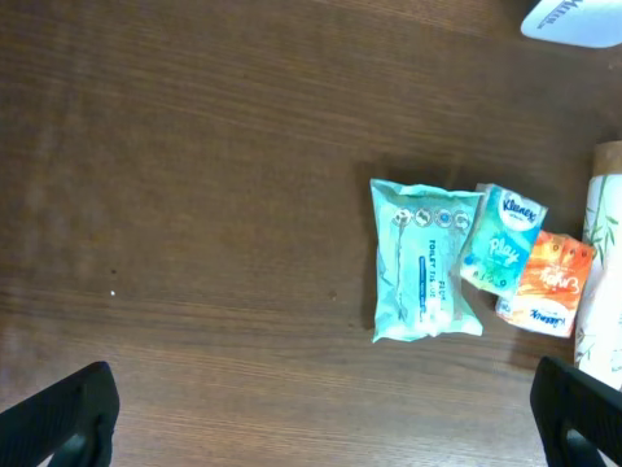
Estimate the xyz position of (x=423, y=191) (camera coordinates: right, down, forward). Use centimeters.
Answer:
(8.3, -3.1, 30.8)

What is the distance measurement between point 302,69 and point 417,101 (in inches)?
3.70

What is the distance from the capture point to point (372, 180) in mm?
313

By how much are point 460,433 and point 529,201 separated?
0.197 meters

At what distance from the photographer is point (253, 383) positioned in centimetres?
32.9

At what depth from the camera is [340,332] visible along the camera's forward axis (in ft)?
1.090

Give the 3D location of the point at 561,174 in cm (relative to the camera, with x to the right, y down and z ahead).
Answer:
(20.9, -4.9, 34.0)

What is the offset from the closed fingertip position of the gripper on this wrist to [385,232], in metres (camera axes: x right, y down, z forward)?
(0.051, -0.034, 0.209)

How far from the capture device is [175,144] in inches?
12.56

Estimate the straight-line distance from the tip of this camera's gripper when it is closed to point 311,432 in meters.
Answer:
0.269

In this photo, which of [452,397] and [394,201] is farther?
[452,397]

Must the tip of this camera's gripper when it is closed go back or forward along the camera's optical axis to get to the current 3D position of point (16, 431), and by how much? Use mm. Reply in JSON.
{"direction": "back", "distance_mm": 28}

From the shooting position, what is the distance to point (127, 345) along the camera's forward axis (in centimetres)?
32.1

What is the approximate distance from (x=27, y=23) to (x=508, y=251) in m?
0.388

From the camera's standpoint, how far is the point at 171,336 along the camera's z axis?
0.323 m

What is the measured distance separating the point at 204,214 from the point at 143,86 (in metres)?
0.105

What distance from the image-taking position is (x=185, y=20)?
0.317 meters

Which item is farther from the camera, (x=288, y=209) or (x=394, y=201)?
(x=288, y=209)

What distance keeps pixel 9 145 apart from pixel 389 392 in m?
0.341

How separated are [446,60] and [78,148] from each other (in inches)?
11.39

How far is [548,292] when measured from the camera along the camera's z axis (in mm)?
316

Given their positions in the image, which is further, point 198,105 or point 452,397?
point 452,397

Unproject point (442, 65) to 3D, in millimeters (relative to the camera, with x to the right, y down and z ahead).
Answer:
(105, -134, 331)

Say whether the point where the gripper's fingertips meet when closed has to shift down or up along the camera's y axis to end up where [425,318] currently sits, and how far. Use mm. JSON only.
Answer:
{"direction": "down", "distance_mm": 29}

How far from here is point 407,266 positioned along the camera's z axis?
0.306 metres
